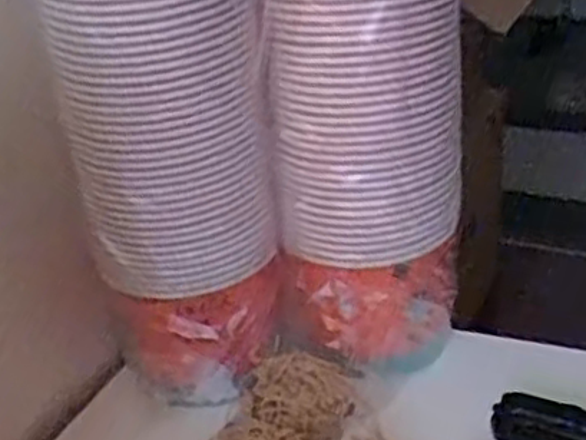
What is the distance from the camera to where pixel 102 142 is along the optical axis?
2.276 feet

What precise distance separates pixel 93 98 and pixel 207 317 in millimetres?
208

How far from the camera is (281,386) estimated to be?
0.729 m

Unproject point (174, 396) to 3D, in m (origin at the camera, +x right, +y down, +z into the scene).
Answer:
(-0.110, 0.163, 0.819)

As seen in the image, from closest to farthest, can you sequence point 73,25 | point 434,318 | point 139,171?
point 73,25, point 139,171, point 434,318

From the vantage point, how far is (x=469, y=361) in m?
0.819

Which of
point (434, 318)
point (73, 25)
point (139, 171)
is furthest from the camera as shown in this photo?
point (434, 318)

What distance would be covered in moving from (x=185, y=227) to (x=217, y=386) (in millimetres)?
160

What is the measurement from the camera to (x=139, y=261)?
736mm

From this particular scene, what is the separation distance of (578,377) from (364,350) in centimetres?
20.7

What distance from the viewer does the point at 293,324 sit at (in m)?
0.790

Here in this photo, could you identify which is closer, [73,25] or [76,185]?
[73,25]

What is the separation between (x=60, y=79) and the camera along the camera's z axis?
662mm

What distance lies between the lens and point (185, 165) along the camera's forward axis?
0.709 meters

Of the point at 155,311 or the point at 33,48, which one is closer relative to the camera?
the point at 33,48

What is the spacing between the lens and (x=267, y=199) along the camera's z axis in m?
0.731

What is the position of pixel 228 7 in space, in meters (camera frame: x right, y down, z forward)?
(-0.048, -0.157, 0.642)

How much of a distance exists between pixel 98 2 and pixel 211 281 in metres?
0.264

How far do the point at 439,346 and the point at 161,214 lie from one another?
28.3 cm

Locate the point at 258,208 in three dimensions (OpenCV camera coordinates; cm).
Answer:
(-2.9, -1.0, 73.2)

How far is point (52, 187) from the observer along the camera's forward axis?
2.374 ft

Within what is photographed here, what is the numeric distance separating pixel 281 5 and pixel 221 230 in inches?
7.69
